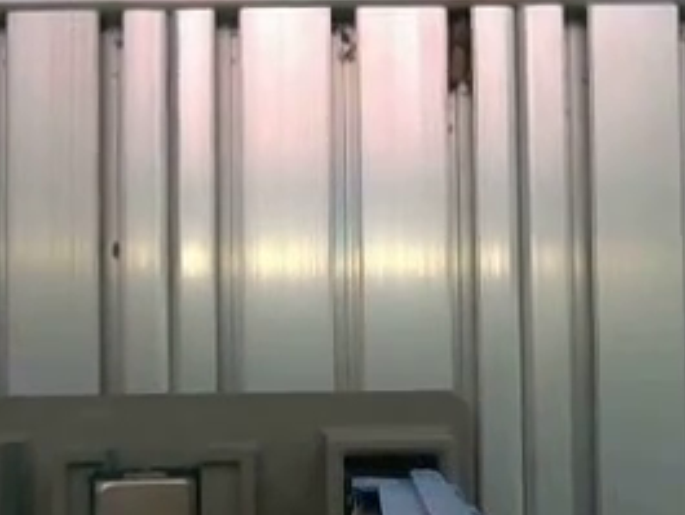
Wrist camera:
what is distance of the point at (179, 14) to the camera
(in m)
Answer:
Roughly 0.364 meters.
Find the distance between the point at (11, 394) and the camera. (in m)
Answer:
Somewhere near 0.346 meters.
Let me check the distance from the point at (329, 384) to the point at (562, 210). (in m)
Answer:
Around 0.100 meters, point to point.
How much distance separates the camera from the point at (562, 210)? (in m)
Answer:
The depth is 0.355 meters.
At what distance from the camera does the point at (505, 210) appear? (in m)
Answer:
It's about 0.355 meters away.
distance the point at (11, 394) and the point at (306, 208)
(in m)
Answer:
Around 0.118 meters.
